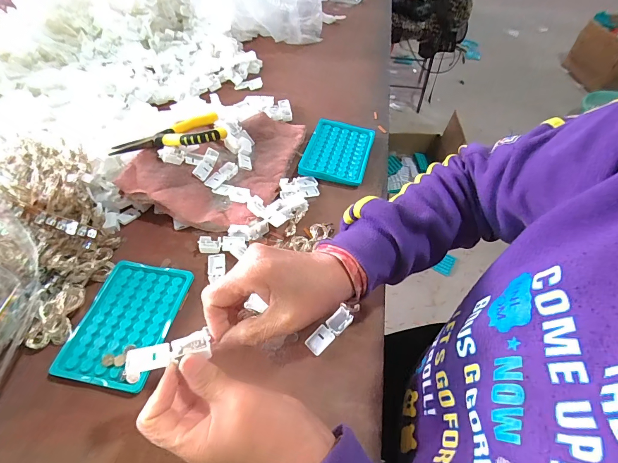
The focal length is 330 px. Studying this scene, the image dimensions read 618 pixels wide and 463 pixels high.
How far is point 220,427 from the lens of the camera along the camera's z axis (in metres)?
0.215

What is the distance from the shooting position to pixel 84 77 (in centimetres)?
62.8

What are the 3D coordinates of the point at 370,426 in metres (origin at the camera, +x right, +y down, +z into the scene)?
(0.056, 0.177, 0.297)

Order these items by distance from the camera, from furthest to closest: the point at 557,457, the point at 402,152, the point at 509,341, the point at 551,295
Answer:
the point at 402,152 → the point at 509,341 → the point at 551,295 → the point at 557,457

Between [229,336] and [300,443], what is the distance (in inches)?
3.42

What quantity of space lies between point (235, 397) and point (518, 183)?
0.277m

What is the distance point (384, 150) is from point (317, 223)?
0.199m

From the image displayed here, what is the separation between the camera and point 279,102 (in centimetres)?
60.9

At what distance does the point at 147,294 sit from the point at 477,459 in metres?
0.343

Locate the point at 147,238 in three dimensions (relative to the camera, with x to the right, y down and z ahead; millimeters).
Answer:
(-213, 10, 432)

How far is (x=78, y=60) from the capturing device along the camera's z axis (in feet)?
2.203

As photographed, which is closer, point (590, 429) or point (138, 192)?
point (590, 429)

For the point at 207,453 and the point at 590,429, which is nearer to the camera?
the point at 590,429

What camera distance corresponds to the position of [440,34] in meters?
1.612

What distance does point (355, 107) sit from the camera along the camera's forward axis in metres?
0.614

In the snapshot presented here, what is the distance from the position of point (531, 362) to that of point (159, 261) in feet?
1.277

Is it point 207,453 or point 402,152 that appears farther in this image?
point 402,152

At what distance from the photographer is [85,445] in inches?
11.50

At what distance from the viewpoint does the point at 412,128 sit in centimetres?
183.8

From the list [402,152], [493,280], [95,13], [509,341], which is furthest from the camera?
[402,152]

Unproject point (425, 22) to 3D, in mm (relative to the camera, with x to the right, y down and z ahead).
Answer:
(565, -1017, 1597)

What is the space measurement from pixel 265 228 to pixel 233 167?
11.8 cm

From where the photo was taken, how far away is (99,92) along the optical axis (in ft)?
1.963
